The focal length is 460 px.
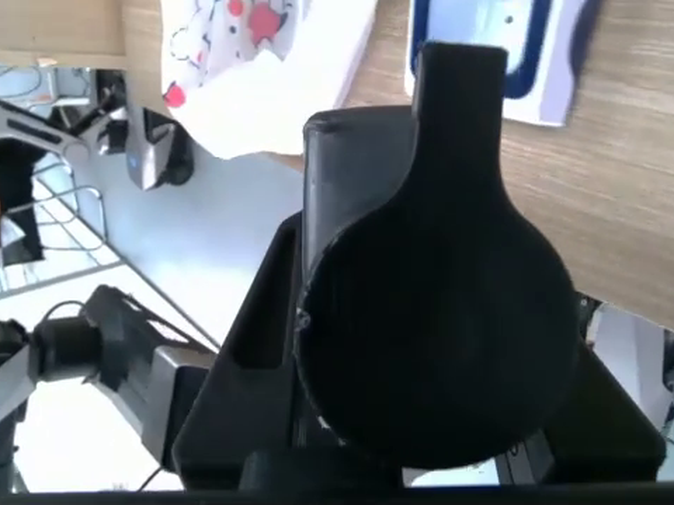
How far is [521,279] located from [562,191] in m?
0.274

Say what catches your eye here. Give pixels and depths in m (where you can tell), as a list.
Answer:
- scanner [534,56]: 0.238 m
- dark box [358,170]

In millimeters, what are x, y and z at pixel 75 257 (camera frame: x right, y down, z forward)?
(-1724, 32, 3036)

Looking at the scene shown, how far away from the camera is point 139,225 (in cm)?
259.4

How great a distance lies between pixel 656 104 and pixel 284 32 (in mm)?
328

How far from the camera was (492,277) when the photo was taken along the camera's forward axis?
0.203ft

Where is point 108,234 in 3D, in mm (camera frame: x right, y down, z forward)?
(-1474, -114, 2982)

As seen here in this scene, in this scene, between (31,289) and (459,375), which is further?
(31,289)

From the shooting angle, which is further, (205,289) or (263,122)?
(205,289)

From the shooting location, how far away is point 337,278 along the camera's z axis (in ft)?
0.204

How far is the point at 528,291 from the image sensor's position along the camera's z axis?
0.061 meters

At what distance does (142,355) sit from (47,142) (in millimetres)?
1564

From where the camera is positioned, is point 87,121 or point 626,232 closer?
point 626,232

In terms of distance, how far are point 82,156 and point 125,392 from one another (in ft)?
5.165

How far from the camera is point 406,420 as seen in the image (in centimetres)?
6.3

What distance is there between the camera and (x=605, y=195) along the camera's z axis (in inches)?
11.17

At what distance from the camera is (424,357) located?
0.206 feet

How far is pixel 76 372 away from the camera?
59.0 cm
